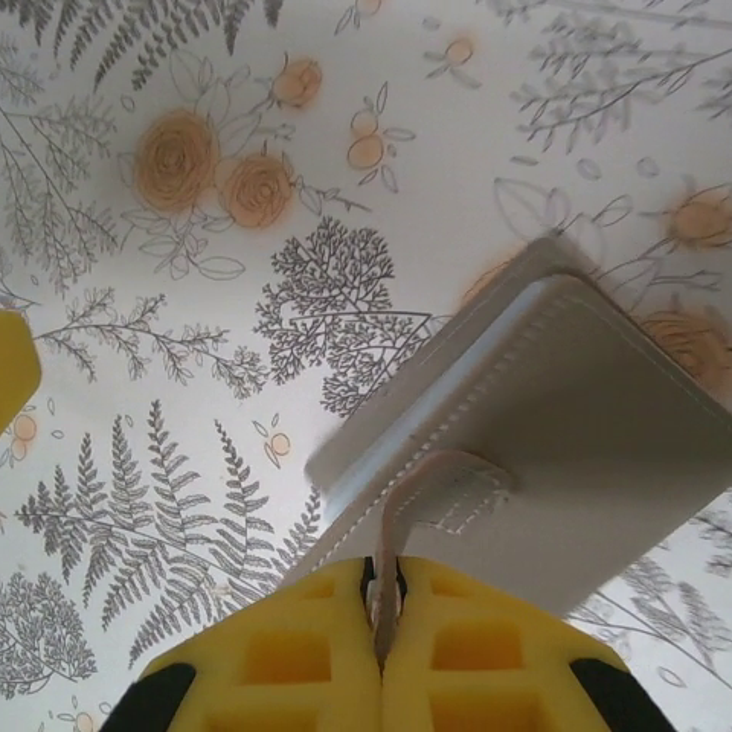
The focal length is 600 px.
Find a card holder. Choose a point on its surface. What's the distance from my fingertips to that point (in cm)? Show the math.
Where the fingertips would meet: at (381, 592), depth ≈ 9.3 cm
Card holder: at (540, 382), depth ≈ 12.6 cm
Ahead = object depth - fingertip depth = 12.6 - 9.3 = 3.3 cm
Right of the fingertips ≈ 3.4 cm
Down from the fingertips ≈ -3.2 cm
Total distance = sqrt(ahead^2 + right^2 + down^2) = sqrt(3.3^2 + 3.4^2 + (-3.2)^2) = 5.7 cm
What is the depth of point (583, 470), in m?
0.132
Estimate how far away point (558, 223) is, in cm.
17.4
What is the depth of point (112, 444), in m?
0.233
